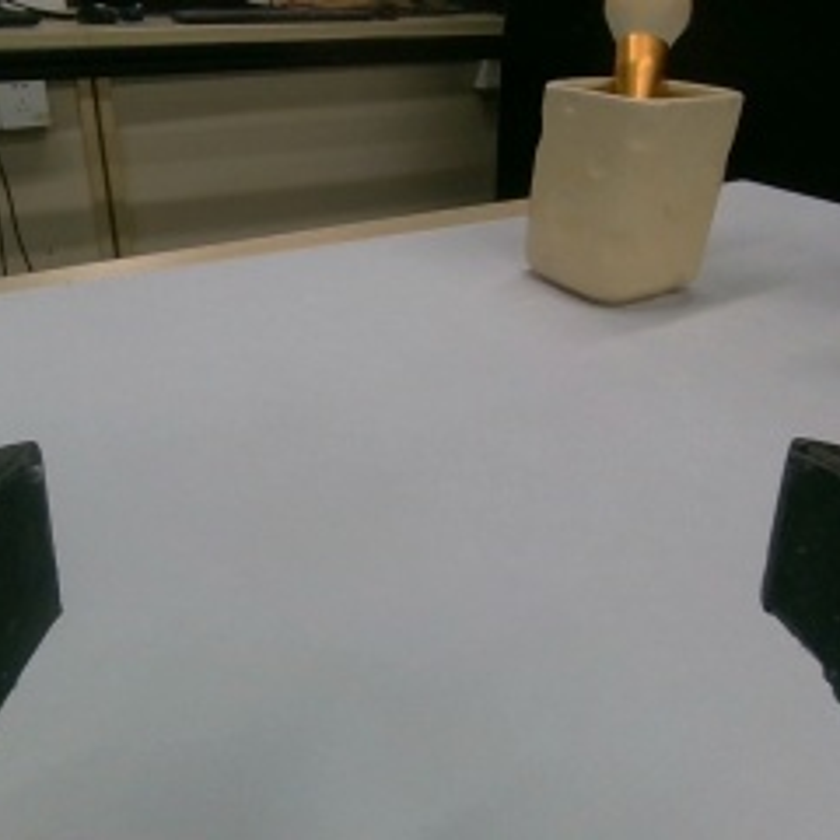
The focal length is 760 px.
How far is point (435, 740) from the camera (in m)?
0.19
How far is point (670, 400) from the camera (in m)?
0.33
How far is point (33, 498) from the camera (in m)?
0.09
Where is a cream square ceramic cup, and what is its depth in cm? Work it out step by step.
Position in the image: (635, 152)
Endpoints: (614, 304), (643, 99)
Apparent span = sqrt((643 - 614)^2 + (304 - 99)^2) = 207 px
Real span ≈ 10.5 cm
Depth = focal length * real span / apparent span = 760 * 10.5 / 207 = 38.6 cm
